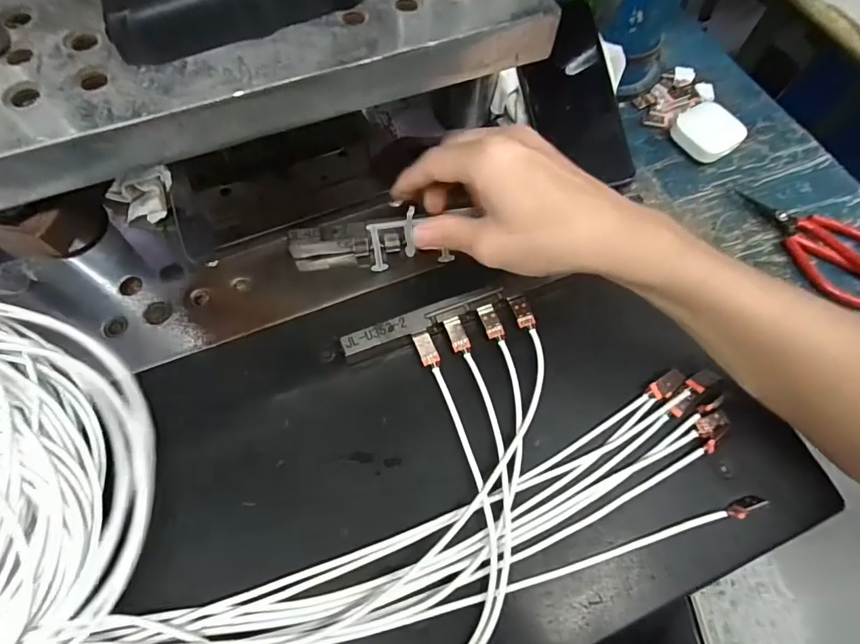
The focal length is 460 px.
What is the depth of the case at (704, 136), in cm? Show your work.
Endpoints: (686, 110), (729, 153)
Actual size ~ 5.2 cm
Size in pixels = sqrt((729 - 686)**2 + (153 - 110)**2) = 61 px
Distance = focal length * actual size / size in pixels = 460 * 5.2 / 61 = 39.2 cm
